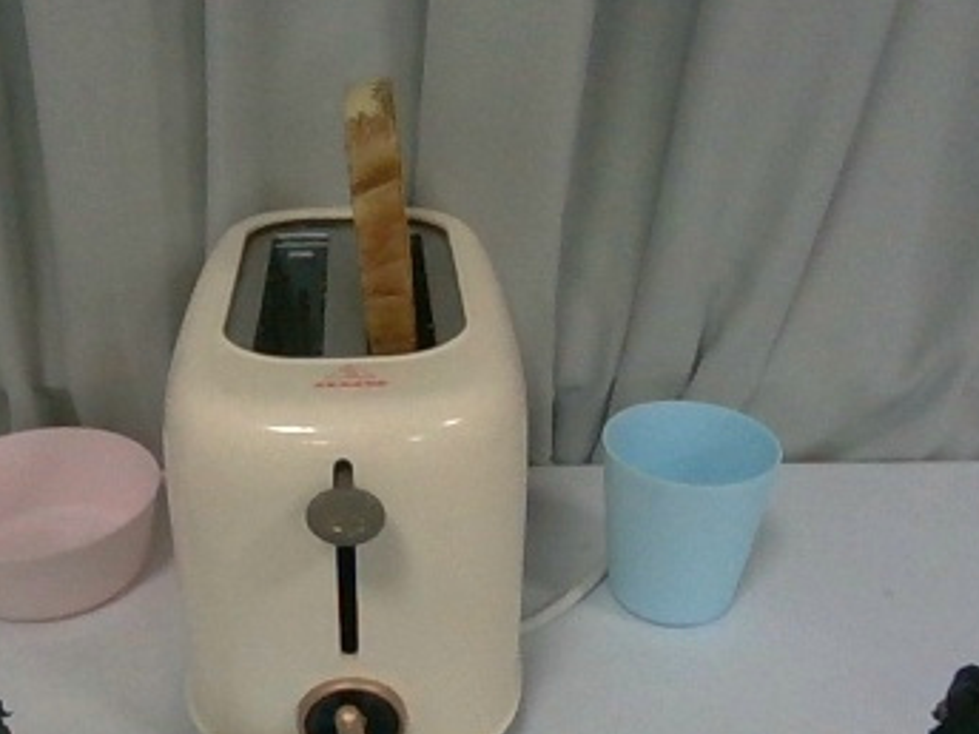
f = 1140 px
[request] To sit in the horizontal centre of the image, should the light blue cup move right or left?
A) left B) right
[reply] A)
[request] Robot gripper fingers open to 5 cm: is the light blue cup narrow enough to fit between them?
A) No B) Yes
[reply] A)
